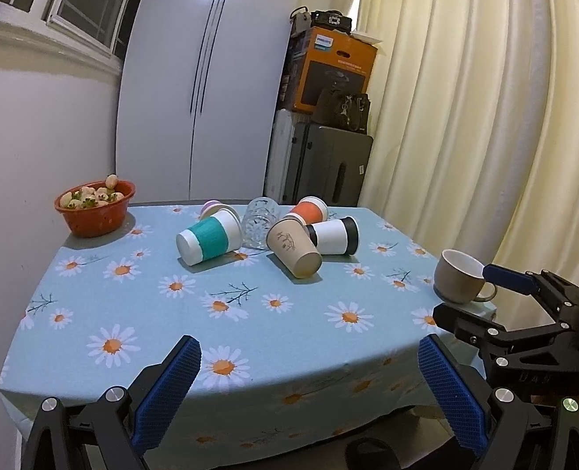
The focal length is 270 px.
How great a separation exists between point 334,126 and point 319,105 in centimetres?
16.4

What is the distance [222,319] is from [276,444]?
0.218 meters

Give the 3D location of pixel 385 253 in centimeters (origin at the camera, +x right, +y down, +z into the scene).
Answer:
(20.5, 3.7, 55.6)

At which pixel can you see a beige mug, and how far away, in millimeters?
(459,276), 384 millimeters

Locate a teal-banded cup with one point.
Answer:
[211,243]

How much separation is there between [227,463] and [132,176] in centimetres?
166.4

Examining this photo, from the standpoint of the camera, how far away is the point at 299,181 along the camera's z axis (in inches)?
58.55

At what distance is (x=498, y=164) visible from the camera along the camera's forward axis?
732 millimetres

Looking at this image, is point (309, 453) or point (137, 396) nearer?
point (137, 396)

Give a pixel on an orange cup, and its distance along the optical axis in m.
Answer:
(309, 210), 0.550 m

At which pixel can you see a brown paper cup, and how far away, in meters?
[294, 249], 0.410 meters

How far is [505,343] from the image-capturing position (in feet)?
0.354

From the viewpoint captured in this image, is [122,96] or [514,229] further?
[122,96]

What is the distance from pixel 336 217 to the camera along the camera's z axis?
0.711 meters

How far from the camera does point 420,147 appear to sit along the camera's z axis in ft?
3.744

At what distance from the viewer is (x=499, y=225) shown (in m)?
0.751

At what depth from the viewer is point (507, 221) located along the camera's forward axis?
73.1 centimetres

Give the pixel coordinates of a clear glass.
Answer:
[259,223]

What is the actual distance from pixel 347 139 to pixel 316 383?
1292 mm

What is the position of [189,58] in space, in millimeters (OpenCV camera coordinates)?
(-608, -1062, 1305)

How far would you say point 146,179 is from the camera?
1548mm

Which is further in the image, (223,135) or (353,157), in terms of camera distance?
(223,135)

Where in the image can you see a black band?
[351,236]
